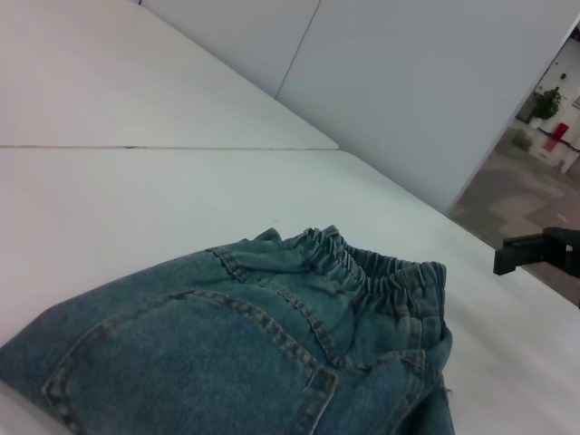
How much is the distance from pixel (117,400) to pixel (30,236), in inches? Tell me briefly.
About 5.9 inches.

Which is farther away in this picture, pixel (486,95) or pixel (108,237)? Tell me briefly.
pixel (486,95)

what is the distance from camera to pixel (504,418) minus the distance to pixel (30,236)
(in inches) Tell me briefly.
By about 2.7 inches.

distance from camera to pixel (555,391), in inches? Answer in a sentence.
The camera is 20.3 inches from pixel (555,391).

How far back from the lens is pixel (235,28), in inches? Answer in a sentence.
I'd say 40.9 inches.

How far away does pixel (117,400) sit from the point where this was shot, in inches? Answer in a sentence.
I'd estimate 10.9 inches.

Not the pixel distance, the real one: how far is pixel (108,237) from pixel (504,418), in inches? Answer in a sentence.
I'd say 13.2 inches.

